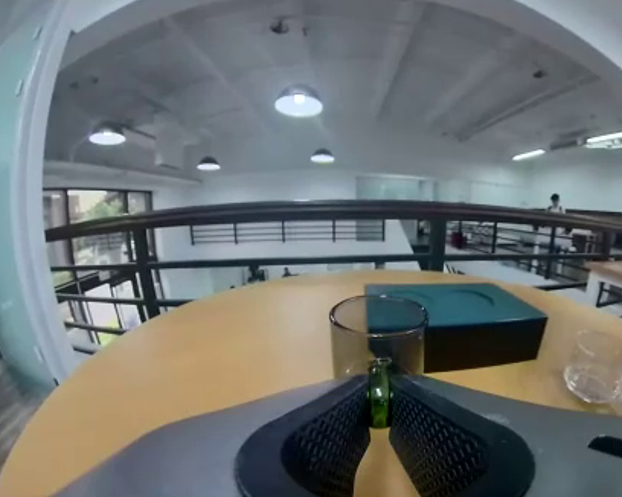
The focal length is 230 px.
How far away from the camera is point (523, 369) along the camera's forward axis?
0.599ft

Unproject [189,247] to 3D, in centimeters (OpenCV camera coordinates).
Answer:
(-359.9, -4.9, 682.8)

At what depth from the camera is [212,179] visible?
6.500 meters

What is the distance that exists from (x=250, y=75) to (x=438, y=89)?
11.255 ft

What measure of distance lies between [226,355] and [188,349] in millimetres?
71

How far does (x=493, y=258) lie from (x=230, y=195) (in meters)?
6.535

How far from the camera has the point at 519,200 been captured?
199.39 inches

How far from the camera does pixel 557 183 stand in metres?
3.774

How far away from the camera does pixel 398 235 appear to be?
4.895 m

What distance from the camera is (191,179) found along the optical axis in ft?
19.843

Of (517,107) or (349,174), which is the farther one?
(349,174)

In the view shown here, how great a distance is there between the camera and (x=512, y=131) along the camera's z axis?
155.37 inches

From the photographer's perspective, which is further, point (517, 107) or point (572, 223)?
point (517, 107)

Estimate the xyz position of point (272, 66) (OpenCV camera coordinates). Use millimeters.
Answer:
(-774, -2936, 3344)

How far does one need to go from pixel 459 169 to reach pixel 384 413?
718.9 cm

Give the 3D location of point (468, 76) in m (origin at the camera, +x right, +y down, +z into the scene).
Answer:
(2.491, -3.076, 2.869)

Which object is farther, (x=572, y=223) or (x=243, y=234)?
(x=243, y=234)

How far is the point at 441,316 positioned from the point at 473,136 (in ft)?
21.408

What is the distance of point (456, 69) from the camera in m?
2.836

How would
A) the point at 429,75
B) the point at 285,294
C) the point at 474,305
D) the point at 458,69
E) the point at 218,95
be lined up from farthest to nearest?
the point at 218,95 → the point at 429,75 → the point at 458,69 → the point at 285,294 → the point at 474,305

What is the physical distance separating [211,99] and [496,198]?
25.088 feet

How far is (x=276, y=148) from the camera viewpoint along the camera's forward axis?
19.286 feet

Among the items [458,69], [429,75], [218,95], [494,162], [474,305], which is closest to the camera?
[474,305]
